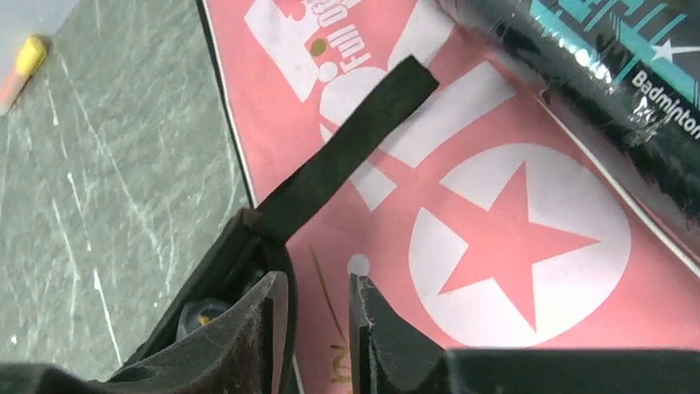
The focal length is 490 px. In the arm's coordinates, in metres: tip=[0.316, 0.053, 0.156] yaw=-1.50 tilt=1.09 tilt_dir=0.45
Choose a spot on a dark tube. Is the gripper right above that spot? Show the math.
Dark tube: at (681, 103)
Where the gripper would land: (462, 280)
Offset right in the picture ≈ 0.094 m
Offset up in the picture ≈ 0.062 m
Picture right, in the arm's axes = (cos(yaw), sin(yaw)) = (cos(-1.50), sin(-1.50)) = (0.071, -0.997)
Picture up, in the arm's axes = (-sin(yaw), cos(yaw)) = (0.997, 0.071)
Move = offset right × picture right + offset up × picture up = 0.094 × (0.071, -0.997) + 0.062 × (0.997, 0.071) = (0.068, -0.089) m
Target = tip + move = (0.316, 0.053) + (0.068, -0.089) = (0.384, -0.036) m
Length of the move = √(0.068² + (-0.089)²) = 0.112 m
Lined up (within 0.02 m)? 0.112 ≥ 0.02, so no
